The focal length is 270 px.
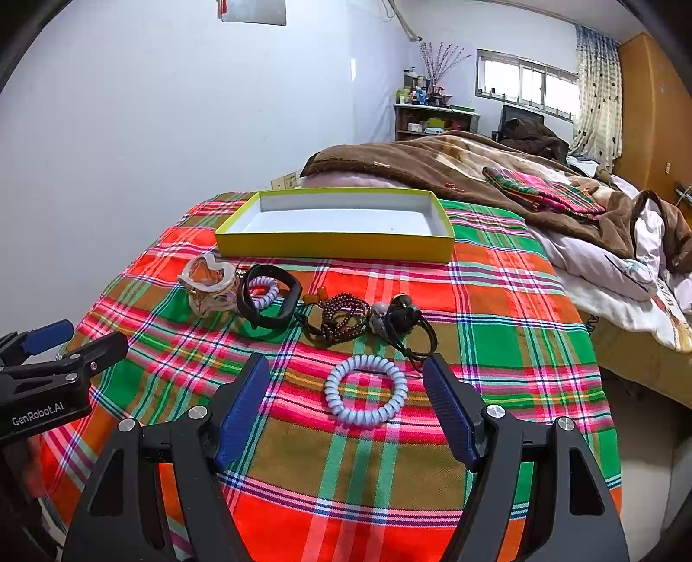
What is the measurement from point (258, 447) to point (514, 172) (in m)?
0.988

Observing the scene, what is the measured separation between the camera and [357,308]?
0.757 feet

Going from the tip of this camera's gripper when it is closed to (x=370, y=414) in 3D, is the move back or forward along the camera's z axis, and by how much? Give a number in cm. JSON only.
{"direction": "forward", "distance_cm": 2.2}

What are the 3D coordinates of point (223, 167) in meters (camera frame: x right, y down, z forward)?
(-0.522, -0.534, 0.987)

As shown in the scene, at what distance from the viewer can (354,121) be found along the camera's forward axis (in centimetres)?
159.9

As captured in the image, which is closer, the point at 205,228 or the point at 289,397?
the point at 289,397

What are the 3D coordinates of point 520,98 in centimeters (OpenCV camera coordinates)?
(165.6, -180.5, 158.4)

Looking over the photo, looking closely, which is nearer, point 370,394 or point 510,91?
point 370,394

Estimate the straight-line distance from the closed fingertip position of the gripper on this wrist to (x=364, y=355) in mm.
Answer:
58

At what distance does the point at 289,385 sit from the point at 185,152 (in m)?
1.049

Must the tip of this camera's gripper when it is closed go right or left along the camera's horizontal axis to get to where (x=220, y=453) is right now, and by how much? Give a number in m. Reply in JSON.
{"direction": "left", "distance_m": 0.037}

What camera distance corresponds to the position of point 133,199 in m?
0.696

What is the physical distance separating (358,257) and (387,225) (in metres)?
0.086

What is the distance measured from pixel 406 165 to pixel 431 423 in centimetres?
60.9

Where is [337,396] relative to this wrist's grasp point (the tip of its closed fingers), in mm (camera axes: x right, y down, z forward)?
(-5, 31, 32)

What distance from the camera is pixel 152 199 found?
2.513 feet

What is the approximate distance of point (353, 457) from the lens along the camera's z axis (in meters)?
0.135

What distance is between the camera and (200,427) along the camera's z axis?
0.065m

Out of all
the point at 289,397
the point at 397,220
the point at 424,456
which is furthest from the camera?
the point at 397,220

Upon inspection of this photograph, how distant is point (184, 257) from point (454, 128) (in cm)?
243.4

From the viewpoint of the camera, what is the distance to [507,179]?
634 millimetres

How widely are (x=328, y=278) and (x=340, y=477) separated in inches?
7.28

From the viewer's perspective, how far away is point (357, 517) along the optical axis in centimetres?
10.5

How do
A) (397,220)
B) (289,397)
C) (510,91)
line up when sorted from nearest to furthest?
1. (289,397)
2. (397,220)
3. (510,91)

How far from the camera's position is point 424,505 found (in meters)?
0.108

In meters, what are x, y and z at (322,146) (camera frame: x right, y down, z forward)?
(-0.130, -0.877, 1.452)

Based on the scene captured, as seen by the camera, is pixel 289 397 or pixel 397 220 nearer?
pixel 289 397
